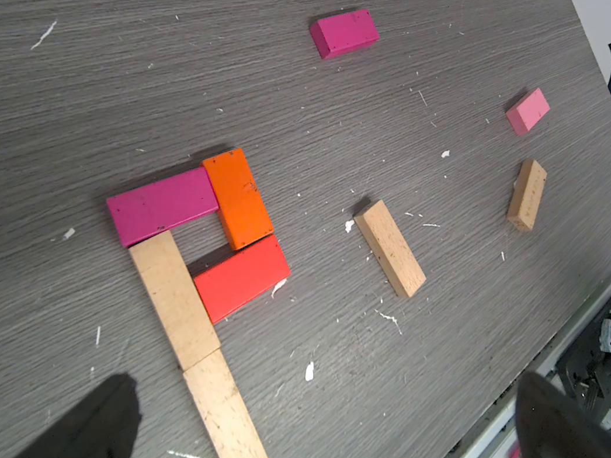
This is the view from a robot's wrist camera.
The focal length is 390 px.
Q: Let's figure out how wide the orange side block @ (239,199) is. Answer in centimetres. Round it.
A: 3 cm
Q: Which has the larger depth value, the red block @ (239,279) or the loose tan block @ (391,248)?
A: the loose tan block
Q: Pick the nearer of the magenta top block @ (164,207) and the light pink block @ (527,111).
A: the magenta top block
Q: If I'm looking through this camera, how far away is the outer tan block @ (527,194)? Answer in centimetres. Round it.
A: 42 cm
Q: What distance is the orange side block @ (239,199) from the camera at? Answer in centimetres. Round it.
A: 27 cm
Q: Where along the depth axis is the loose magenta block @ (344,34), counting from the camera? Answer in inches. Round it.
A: 13 in
